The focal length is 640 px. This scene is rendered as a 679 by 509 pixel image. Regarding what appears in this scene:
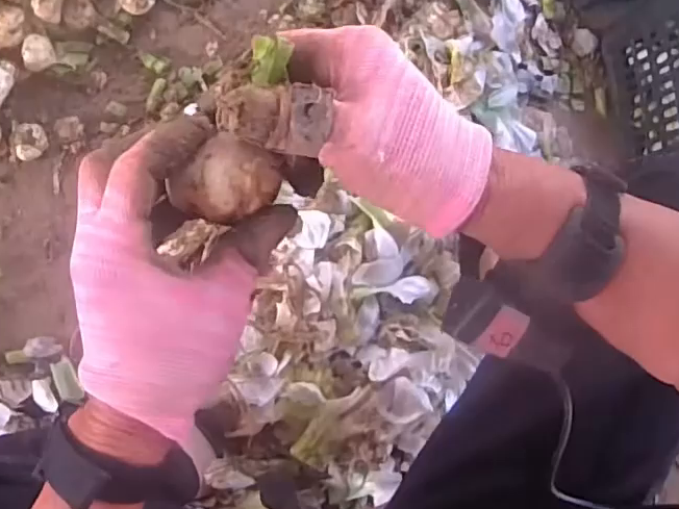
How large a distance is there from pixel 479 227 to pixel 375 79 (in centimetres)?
8.2

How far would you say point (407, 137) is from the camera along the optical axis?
261mm

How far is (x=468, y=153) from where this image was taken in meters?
0.269

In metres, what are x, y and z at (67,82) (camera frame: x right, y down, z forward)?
(-0.297, -0.188, 0.638)

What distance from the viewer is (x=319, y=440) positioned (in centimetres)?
62.3

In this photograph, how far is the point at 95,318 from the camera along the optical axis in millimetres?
248

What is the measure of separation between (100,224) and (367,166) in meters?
0.113

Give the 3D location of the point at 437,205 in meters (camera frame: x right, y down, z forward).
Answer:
(0.042, -0.019, 0.270)

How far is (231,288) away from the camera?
270 mm

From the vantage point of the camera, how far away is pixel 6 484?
12.44 inches

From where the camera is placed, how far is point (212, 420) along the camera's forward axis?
64.1cm

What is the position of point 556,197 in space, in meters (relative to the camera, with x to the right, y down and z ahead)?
(0.099, -0.019, 0.278)

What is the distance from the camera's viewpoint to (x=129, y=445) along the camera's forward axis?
256 millimetres

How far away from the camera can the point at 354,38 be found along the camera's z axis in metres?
0.268

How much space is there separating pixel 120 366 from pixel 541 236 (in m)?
0.190
